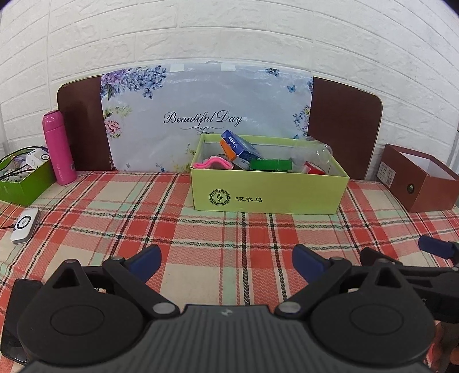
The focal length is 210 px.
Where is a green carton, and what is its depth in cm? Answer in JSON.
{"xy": [271, 165], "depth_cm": 37.2}
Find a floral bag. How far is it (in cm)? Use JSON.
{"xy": [201, 120], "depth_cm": 44.2}
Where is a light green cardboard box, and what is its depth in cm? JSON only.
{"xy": [270, 195], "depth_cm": 35.4}
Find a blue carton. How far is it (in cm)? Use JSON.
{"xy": [239, 145], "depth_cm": 37.3}
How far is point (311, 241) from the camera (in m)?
0.33
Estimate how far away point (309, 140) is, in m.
0.46
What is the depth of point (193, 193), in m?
0.36
